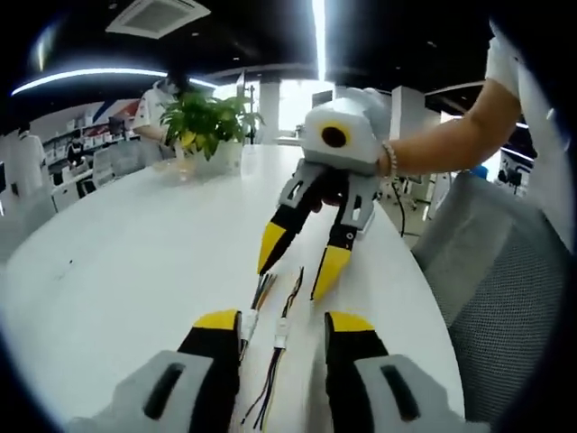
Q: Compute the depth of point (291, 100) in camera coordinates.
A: 4673 millimeters
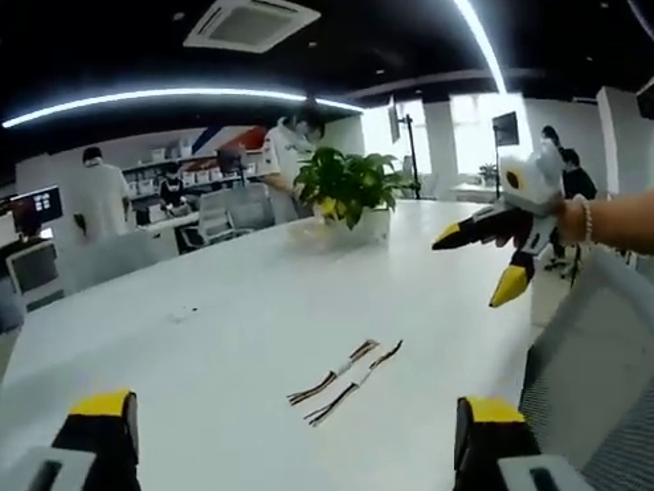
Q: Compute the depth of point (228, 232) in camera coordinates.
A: 3175 millimeters
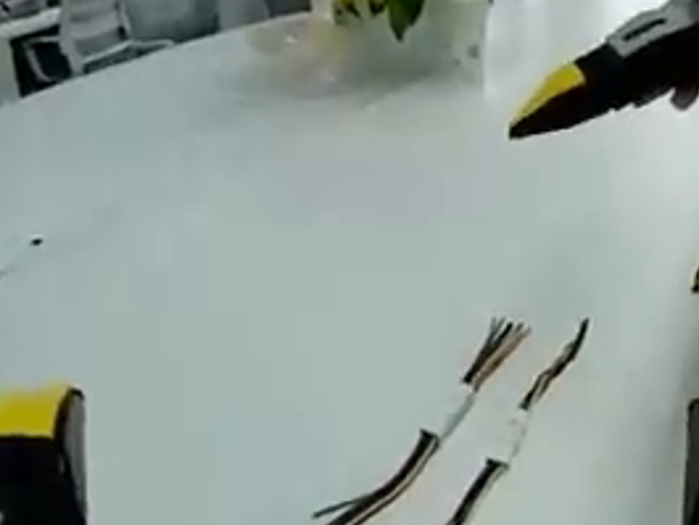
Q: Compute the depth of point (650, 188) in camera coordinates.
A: 421 millimeters
